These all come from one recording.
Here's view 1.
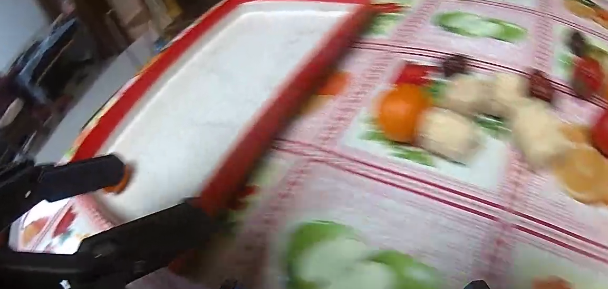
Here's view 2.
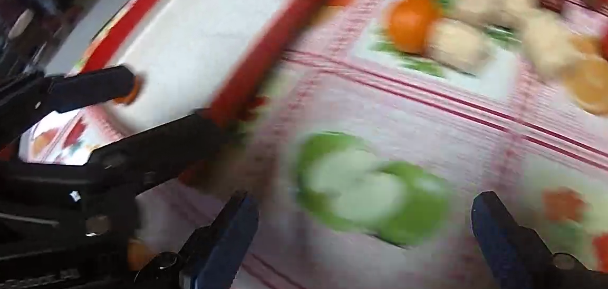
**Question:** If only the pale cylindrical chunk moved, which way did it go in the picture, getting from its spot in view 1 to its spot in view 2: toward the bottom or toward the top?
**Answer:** toward the top

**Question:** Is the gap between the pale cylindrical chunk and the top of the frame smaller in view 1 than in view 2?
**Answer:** no

